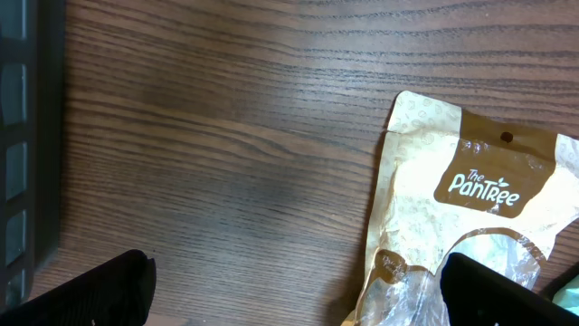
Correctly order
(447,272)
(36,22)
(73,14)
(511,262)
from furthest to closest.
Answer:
(511,262) → (73,14) → (36,22) → (447,272)

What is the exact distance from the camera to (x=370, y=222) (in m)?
0.21

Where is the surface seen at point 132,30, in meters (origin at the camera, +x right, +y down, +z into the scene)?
(-0.092, -0.078, 0.171)

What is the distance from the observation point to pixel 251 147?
194mm

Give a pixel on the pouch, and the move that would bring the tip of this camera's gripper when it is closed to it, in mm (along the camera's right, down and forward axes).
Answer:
(461, 217), offset (119, 3, 105)

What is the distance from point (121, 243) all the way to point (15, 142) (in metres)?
0.10

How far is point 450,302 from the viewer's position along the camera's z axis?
9.0 cm

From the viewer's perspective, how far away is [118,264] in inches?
3.19

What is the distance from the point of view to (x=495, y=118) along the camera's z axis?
0.20m

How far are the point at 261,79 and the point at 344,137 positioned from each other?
0.214ft

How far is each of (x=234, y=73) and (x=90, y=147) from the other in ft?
0.35

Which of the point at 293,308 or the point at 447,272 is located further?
the point at 293,308

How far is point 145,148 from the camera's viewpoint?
0.626 feet

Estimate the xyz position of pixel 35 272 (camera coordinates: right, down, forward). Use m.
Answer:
(-0.155, 0.066, 0.177)

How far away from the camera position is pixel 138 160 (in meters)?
0.19

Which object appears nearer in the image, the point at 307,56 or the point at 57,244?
the point at 307,56

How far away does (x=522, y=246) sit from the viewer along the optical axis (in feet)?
0.68

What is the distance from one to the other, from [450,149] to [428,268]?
0.08 m
